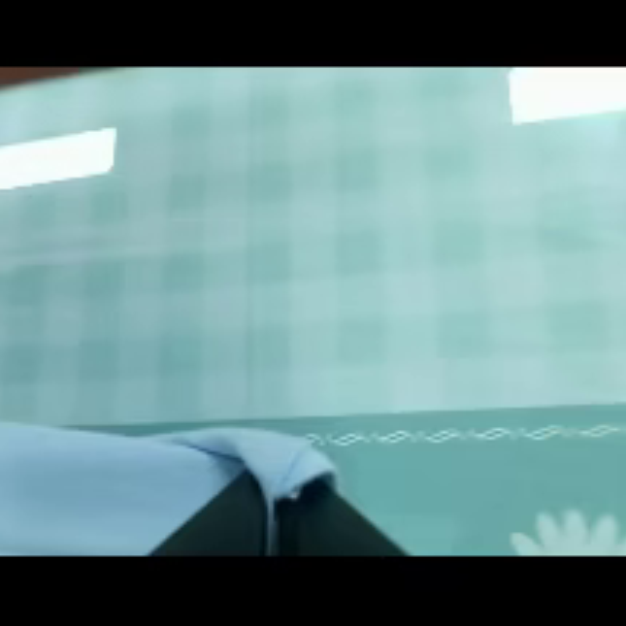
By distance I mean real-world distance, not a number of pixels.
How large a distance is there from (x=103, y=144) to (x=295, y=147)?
194 mm

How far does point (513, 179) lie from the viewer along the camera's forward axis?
1.808 feet

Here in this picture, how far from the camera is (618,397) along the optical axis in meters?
0.484

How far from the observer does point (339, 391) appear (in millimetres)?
524

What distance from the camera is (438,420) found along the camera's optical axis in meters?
0.499

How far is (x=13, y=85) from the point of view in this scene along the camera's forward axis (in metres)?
0.692

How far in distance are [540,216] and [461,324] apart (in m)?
0.105

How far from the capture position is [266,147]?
0.610 metres

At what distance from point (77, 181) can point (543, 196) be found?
1.384 ft

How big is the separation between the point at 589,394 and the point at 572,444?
0.128ft

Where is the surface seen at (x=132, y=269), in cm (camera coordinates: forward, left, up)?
(60.1, 16.4, 4.0)

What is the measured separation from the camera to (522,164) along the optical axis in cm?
55.3

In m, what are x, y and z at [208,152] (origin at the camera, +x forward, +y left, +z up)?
(0.624, 0.098, 0.149)

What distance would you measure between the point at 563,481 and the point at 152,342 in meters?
0.341

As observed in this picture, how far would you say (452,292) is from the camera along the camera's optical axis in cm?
53.3

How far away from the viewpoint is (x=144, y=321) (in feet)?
1.905

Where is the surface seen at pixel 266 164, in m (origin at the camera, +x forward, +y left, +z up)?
(0.607, 0.042, 0.134)

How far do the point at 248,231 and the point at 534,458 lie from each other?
0.974 feet
